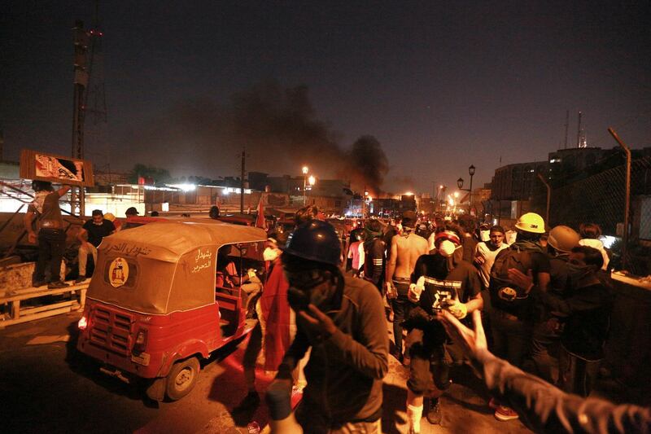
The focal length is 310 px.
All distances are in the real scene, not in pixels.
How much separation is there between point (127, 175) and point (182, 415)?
56270mm

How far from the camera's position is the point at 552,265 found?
12.7 feet

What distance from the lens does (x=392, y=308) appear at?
5301 mm

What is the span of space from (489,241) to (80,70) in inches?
709

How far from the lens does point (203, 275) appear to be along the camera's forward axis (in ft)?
13.6

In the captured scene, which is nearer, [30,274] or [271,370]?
[271,370]

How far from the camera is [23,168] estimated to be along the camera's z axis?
8141mm

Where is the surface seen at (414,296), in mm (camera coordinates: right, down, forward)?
(990, 886, 3439)

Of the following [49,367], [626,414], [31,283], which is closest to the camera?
[626,414]

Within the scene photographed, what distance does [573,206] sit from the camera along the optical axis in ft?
45.9

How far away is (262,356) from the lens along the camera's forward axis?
5070 millimetres

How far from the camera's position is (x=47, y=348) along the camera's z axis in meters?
5.13

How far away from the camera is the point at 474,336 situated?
5.16ft

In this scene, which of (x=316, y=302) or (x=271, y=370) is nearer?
(x=316, y=302)

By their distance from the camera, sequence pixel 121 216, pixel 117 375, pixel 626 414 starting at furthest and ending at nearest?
pixel 121 216 → pixel 117 375 → pixel 626 414

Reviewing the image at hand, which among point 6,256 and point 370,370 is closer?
point 370,370

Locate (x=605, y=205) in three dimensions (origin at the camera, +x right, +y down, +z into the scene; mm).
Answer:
(9724, -396, 10766)

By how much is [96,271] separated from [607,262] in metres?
7.66

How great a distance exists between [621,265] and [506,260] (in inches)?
127

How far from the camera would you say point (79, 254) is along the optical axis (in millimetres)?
7020

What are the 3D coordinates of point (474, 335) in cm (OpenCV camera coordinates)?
(76, 61, 158)

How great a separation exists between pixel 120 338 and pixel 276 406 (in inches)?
127

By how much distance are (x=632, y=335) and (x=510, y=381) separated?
459 centimetres
